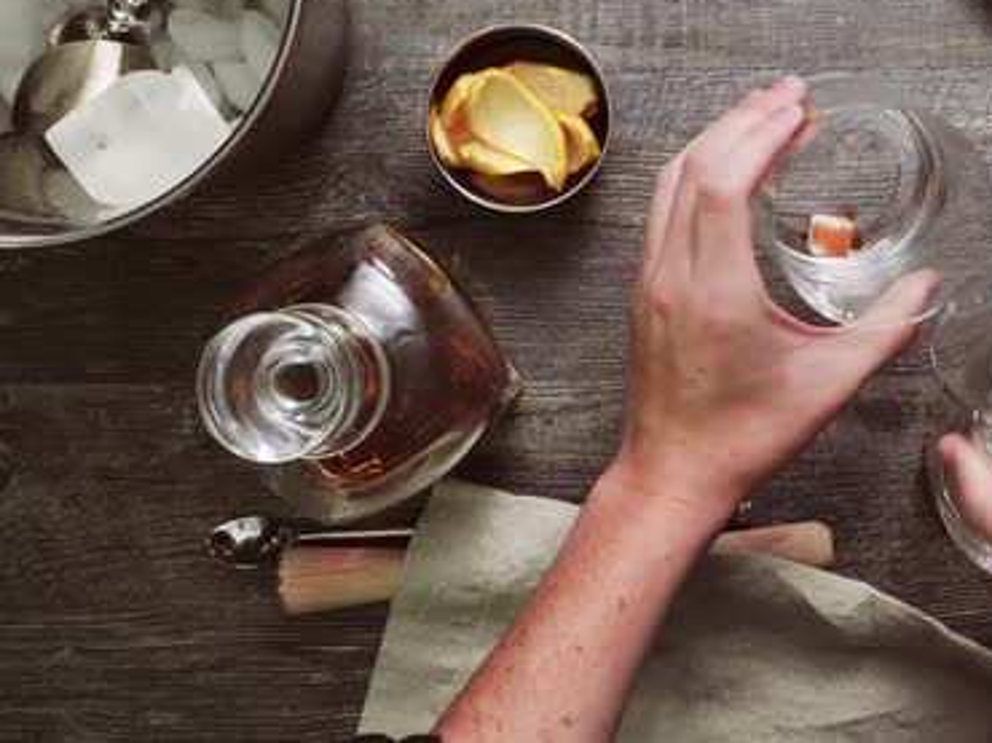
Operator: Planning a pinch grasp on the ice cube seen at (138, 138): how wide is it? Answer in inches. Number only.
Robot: 2
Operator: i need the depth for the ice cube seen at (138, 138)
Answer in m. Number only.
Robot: 0.96
